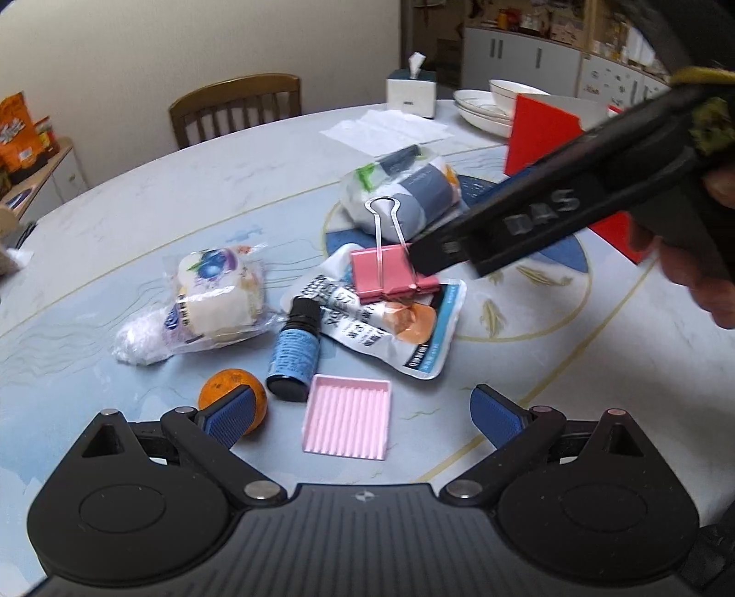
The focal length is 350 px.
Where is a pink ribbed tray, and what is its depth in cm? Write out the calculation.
Location: (348, 418)
Opposite edges: (305, 413), (389, 421)
Span in pixels = sqrt((389 - 305)^2 + (421 - 413)^2) = 84 px
Actual span ≈ 4.4 cm
Distance from the camera = focal length * actual span / span in pixels = 350 * 4.4 / 84 = 18.3 cm
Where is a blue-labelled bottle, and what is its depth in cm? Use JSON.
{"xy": [294, 354], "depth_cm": 17.7}
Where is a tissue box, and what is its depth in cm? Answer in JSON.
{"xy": [411, 92], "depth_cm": 51.0}
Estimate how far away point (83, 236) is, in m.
0.324
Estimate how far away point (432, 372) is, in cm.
17.9
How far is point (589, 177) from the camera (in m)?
0.072
